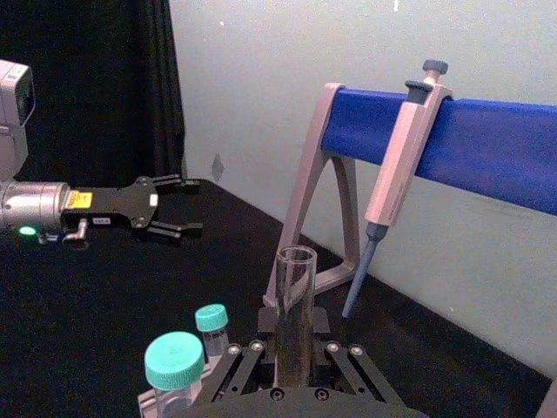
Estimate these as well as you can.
Query: Depth to the point at (434, 252), please. Roughly is fine.
Result: 17 in.
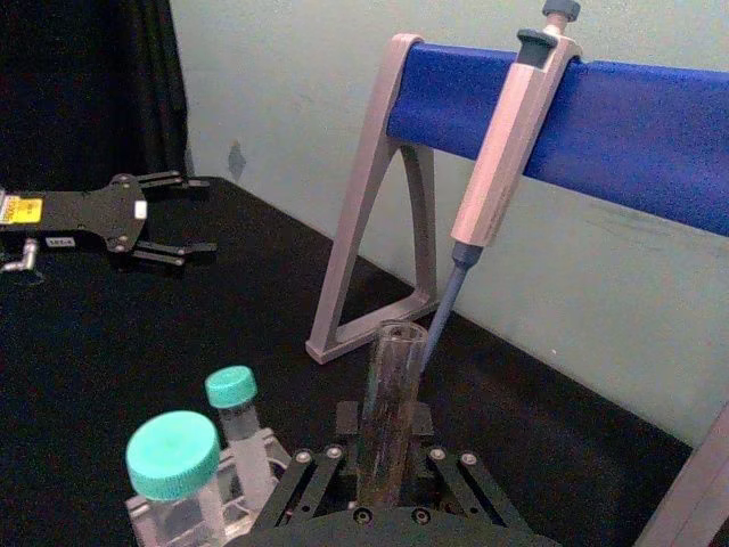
Query: Depth to the point at (227, 197), please. Roughly is fine.
Result: 31 in.
